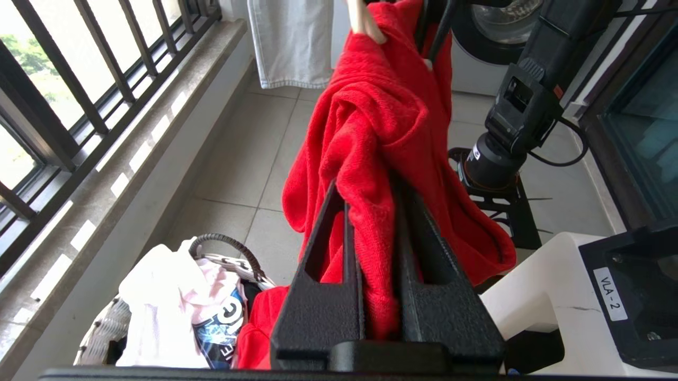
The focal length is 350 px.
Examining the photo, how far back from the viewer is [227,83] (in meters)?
1.307

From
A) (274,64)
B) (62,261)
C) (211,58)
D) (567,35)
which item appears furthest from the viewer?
(211,58)

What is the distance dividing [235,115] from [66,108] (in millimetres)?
638

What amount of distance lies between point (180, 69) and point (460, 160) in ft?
3.109

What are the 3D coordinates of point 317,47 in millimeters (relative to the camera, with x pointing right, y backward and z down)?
(-54, -791, -333)

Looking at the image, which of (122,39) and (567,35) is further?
(122,39)

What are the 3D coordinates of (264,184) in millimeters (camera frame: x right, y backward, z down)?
(-259, -1179, -30)

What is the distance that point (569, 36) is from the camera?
14.40 inches

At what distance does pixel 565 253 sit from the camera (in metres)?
0.307

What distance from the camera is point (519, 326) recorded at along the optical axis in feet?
1.318

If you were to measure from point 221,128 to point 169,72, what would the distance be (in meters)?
0.303

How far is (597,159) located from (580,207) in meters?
0.265

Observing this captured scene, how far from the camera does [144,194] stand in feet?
2.926

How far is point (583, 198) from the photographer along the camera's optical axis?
1.262 m

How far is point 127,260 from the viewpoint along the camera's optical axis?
865 millimetres

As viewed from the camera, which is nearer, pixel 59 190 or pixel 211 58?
pixel 59 190

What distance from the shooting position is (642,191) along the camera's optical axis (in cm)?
118.5

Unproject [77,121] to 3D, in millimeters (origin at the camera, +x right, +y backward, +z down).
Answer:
(-642, -832, -174)

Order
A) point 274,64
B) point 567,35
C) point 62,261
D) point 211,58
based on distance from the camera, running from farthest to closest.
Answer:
point 211,58
point 274,64
point 62,261
point 567,35

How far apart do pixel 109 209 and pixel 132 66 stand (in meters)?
0.448

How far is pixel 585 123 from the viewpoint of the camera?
1471mm

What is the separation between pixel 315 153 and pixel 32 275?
0.801 m

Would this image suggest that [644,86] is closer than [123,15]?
No
